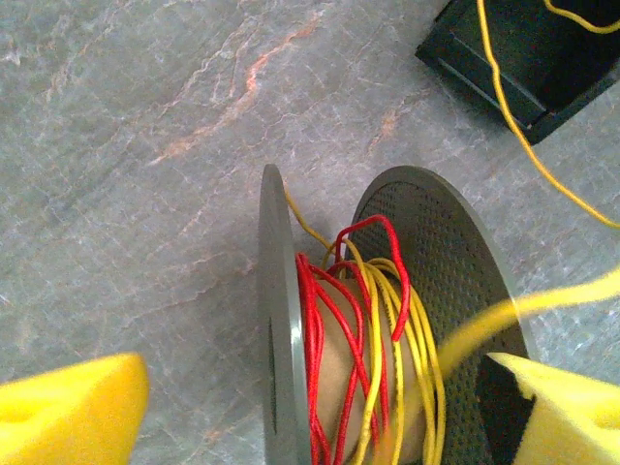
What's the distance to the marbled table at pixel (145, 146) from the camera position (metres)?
around 0.275m
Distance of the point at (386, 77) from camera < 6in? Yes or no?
no
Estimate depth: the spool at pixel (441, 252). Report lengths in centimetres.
around 14.8cm
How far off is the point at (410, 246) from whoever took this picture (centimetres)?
around 17.4cm
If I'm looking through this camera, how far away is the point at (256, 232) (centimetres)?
around 28.5cm
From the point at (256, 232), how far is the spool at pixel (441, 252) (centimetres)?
around 16.4cm
